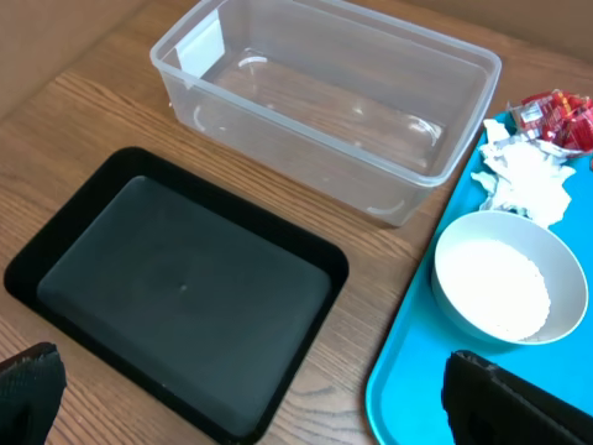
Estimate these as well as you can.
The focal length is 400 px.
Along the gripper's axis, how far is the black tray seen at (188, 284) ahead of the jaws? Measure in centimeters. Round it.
The black tray seen at (188, 284) is 25 cm ahead.
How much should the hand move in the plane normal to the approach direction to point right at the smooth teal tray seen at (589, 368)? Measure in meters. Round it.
The in-plane displacement from the gripper axis to the smooth teal tray seen at (589, 368) amounts to 0.29 m to the right and 0.19 m down.
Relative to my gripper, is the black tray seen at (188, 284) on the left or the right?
Easy: left.
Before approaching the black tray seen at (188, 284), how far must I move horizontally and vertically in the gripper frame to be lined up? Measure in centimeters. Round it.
Aligning the claw with the black tray seen at (188, 284) in the gripper frame takes 6 cm to the left and 15 cm down.
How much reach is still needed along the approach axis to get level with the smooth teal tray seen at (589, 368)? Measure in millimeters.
About 179 mm.
